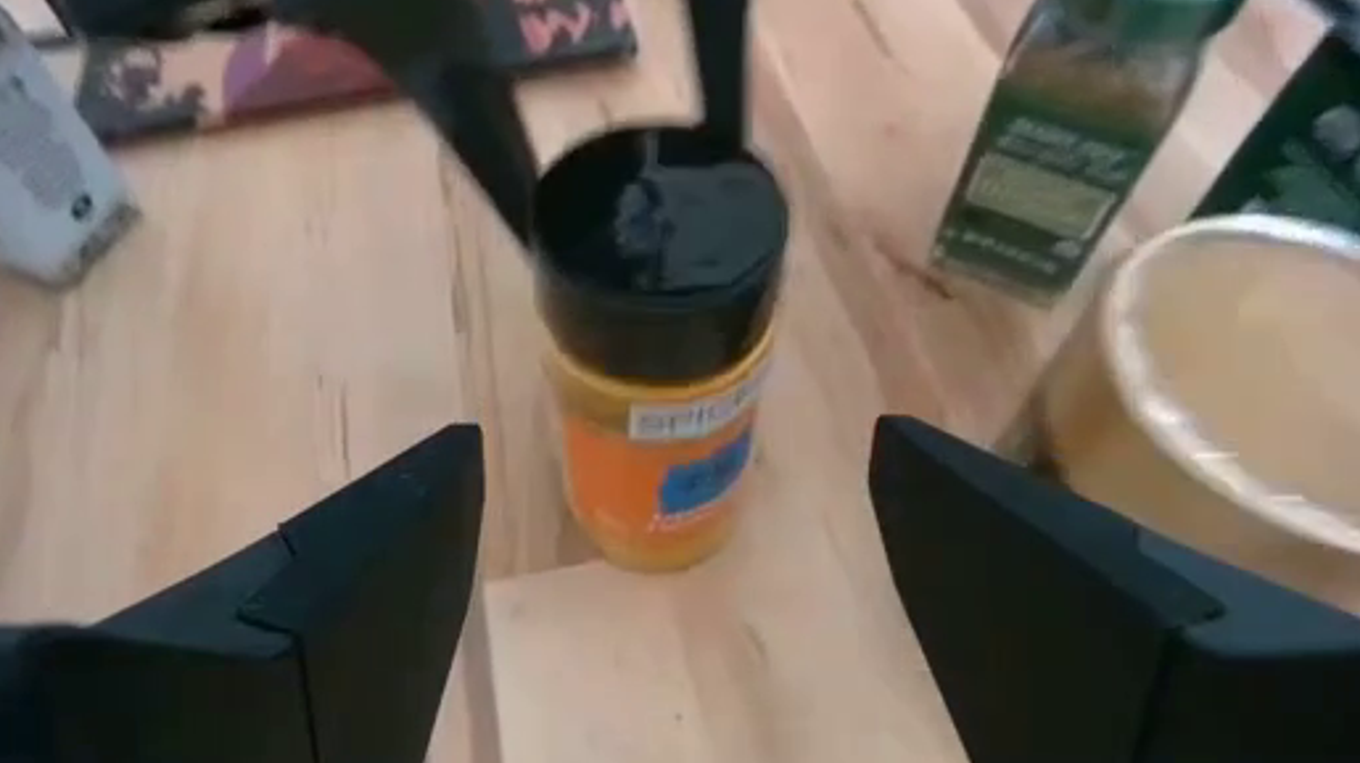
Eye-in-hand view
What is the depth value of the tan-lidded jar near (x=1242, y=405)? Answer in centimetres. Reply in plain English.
The tan-lidded jar near (x=1242, y=405) appears at a camera distance of 12 centimetres.
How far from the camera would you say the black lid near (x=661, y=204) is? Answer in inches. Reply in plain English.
The black lid near (x=661, y=204) sits 6 inches from the camera.
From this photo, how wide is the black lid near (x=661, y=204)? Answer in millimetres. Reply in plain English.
The black lid near (x=661, y=204) is roughly 41 millimetres across.
